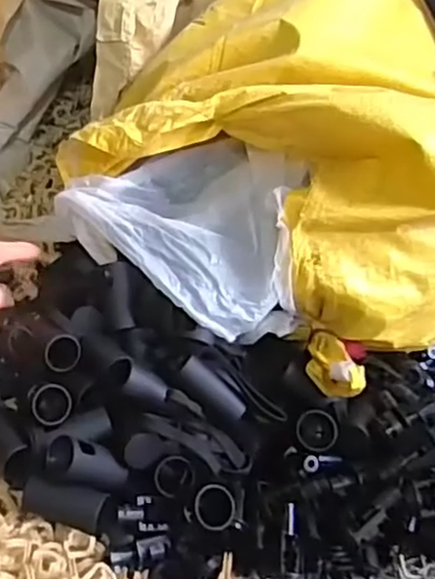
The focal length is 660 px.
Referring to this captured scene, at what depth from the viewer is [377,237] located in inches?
22.01

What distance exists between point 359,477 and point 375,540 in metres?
0.04

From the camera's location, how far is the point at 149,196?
0.61m

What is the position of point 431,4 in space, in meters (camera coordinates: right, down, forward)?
(0.215, -0.290, 0.687)

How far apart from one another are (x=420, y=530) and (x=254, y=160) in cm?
33.3

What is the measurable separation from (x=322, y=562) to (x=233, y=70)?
1.349 feet

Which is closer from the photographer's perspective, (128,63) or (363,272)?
(363,272)

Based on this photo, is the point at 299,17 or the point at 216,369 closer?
the point at 216,369

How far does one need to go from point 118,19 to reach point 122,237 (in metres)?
0.24

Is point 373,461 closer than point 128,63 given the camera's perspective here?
Yes

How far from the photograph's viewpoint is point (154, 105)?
21.93 inches

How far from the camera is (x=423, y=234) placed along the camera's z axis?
0.56m

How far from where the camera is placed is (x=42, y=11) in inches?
29.44

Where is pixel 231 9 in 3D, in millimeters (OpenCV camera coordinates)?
(14, -284, 661)

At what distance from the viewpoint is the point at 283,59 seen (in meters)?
0.59

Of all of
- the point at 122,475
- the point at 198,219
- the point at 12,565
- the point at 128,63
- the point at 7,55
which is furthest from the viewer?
the point at 7,55

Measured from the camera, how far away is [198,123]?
1.895 feet

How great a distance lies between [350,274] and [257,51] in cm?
21.8

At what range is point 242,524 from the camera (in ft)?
1.73

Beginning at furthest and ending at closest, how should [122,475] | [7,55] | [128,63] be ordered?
[7,55], [128,63], [122,475]

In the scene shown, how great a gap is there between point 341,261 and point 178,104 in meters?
0.19

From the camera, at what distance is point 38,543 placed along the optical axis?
0.49 metres

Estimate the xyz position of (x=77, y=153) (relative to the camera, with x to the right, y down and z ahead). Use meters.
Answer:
(-0.135, -0.132, 0.623)
